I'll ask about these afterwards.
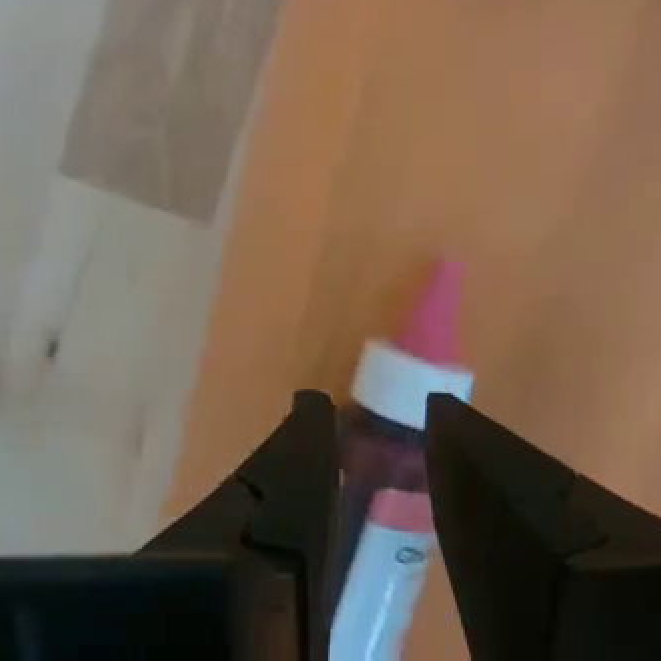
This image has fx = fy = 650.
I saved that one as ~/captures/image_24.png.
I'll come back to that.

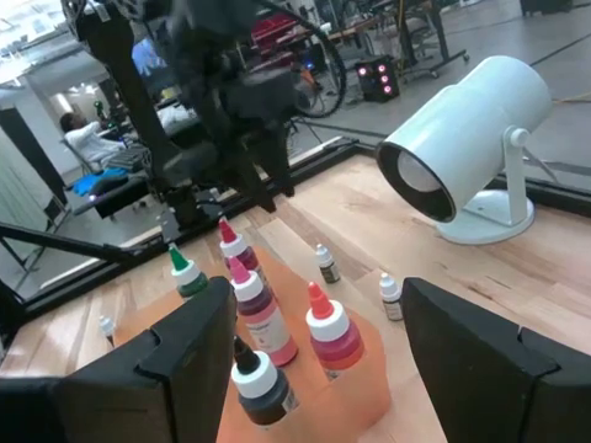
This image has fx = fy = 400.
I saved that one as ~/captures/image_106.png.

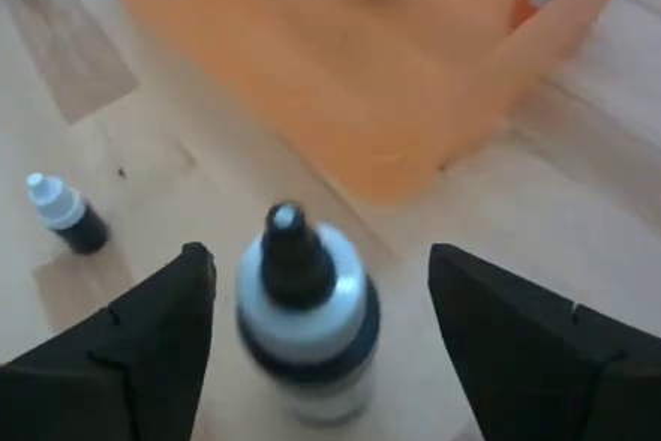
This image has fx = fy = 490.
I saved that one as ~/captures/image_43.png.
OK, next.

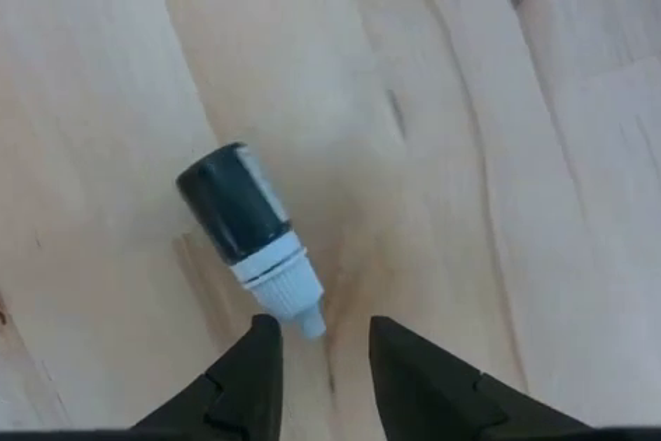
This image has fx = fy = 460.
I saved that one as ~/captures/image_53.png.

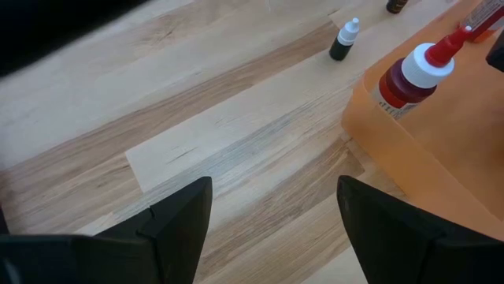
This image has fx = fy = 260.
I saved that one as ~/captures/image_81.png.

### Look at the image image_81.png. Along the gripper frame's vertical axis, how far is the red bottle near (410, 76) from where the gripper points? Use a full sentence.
The up/down move of the end effector in its own frame that lines it up with the red bottle near (410, 76) is 4.0 cm up.

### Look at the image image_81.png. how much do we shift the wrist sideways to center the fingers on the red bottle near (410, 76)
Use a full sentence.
The side-to-side move that centers the gripper on the red bottle near (410, 76) is 9.7 cm right.

